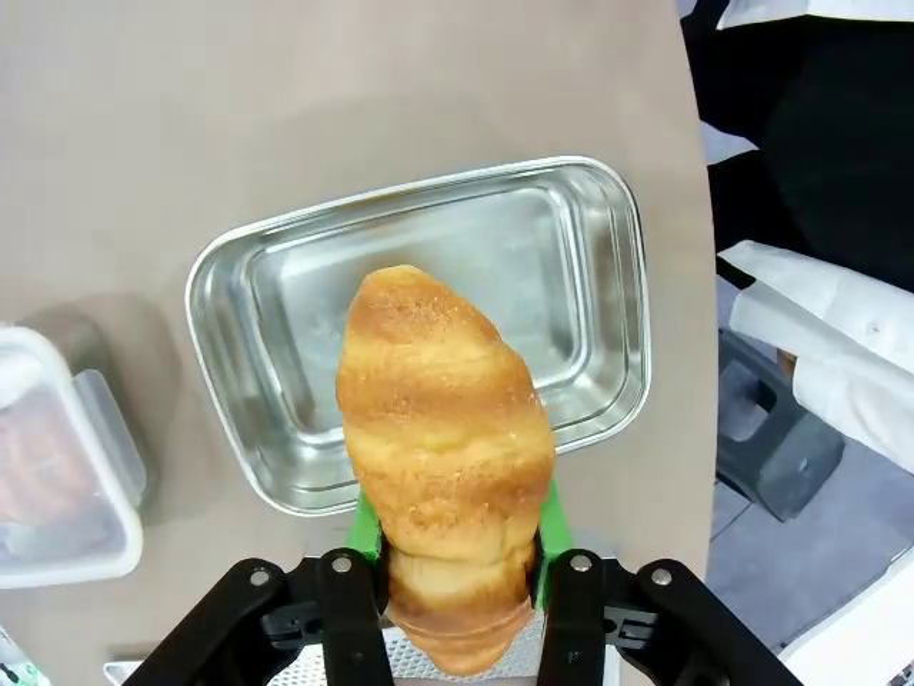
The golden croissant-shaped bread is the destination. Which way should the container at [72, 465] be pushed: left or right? right
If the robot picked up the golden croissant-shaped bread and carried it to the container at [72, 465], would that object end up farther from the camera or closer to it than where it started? farther
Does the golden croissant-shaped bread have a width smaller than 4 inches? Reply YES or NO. YES.
